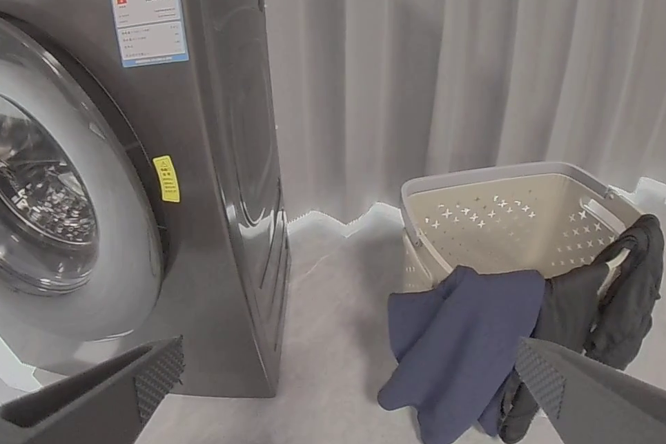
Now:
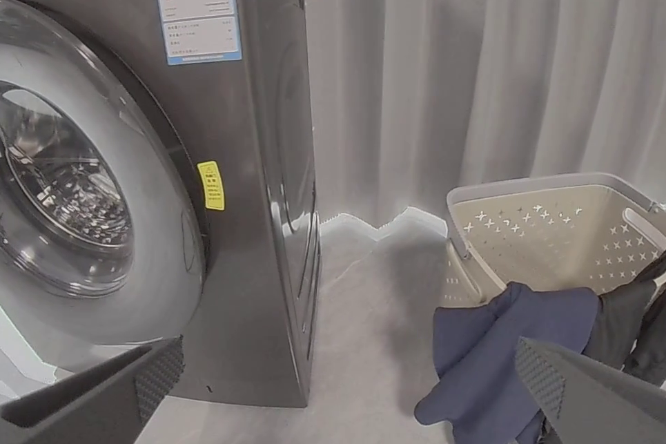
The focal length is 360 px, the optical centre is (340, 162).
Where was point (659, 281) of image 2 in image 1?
[612, 264]
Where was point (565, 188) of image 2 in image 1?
[522, 177]
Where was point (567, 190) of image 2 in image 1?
[524, 179]
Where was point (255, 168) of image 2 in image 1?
[206, 160]
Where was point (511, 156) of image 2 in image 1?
[475, 150]
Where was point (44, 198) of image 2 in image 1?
[19, 201]
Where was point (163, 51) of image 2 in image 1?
[119, 55]
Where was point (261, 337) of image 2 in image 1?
[224, 326]
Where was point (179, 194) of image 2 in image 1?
[136, 189]
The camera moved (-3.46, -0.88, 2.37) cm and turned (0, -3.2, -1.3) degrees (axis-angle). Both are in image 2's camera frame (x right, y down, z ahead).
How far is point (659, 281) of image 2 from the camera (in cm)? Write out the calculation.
Same point in image 1: (612, 264)
Lens distortion: too large to triangulate
Estimated depth ≈ 38.8 cm
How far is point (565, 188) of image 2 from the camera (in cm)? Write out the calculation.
Same point in image 1: (522, 177)
Lens distortion: too large to triangulate
Estimated depth ≈ 59.5 cm
